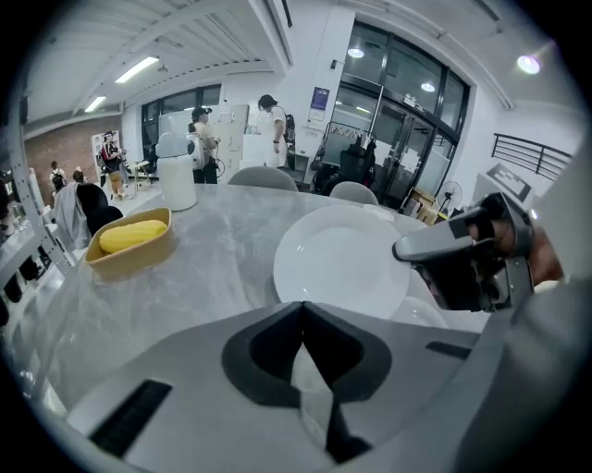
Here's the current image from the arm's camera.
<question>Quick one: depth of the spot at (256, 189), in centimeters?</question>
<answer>47.5 cm</answer>
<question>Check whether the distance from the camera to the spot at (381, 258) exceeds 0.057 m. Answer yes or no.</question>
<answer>Yes</answer>
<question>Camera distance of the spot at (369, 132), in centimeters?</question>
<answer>229.9 cm</answer>
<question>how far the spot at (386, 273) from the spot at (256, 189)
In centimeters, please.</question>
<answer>46.6 cm</answer>
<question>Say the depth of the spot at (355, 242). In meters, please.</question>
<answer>0.161 m</answer>
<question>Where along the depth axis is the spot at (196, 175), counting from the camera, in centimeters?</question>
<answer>157.1 cm</answer>
